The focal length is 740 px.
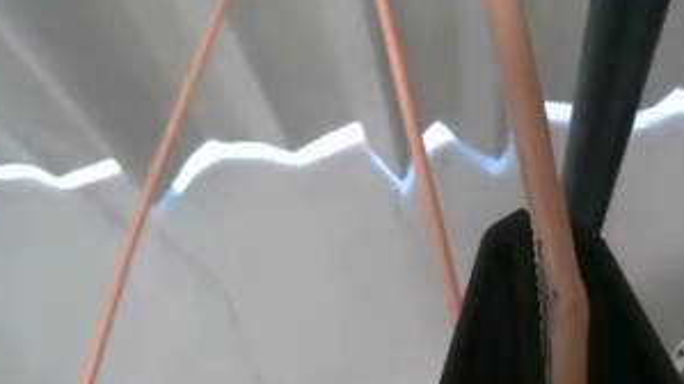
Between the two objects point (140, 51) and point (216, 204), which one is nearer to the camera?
point (140, 51)

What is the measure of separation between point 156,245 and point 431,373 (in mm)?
524

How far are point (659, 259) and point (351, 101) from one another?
0.578 m

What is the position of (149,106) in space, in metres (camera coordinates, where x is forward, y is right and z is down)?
(1.241, -0.291, -0.130)

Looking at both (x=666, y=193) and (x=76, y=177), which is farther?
(x=76, y=177)

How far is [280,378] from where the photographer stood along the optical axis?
1.176 meters

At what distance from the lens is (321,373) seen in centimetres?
116.8

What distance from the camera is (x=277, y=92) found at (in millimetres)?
1228

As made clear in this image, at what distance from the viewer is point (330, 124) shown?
4.356ft

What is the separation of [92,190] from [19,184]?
135mm

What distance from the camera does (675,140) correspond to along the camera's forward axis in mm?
1274

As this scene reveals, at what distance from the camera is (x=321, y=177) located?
1351 millimetres

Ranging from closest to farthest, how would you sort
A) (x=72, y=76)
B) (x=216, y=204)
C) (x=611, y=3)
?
(x=611, y=3) → (x=72, y=76) → (x=216, y=204)

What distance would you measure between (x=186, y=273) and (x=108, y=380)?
20.8cm

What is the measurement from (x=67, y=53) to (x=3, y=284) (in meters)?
0.459

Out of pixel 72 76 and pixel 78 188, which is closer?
pixel 72 76

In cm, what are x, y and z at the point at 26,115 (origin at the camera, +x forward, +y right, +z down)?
(128.1, -48.6, -11.6)

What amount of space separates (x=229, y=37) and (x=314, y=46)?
12.4 centimetres

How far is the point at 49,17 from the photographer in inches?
41.42

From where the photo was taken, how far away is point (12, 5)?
102.7 cm

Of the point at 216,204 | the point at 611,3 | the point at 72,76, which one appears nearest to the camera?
the point at 611,3

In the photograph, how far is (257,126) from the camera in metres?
1.315

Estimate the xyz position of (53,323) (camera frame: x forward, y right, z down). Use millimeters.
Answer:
(1290, -461, 218)
